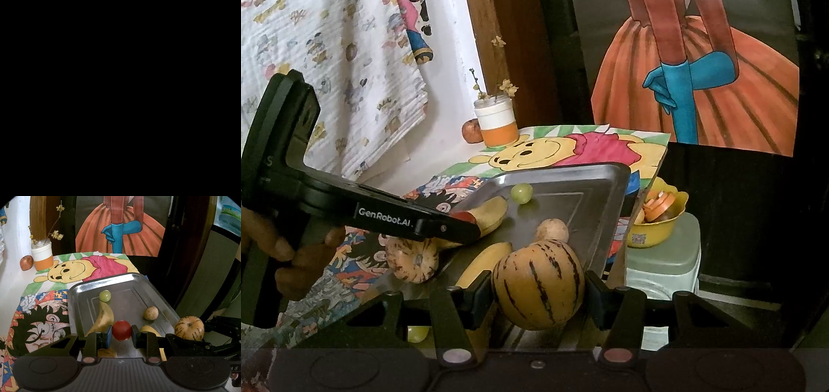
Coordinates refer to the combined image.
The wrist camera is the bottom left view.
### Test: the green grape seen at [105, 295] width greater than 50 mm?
No

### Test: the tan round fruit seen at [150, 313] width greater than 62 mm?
No

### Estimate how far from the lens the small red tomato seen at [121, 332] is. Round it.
Roughly 14 cm

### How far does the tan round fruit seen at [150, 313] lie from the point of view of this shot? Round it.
Roughly 20 cm

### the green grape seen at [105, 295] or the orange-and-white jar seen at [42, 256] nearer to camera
The green grape

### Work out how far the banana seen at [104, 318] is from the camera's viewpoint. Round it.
Roughly 18 cm

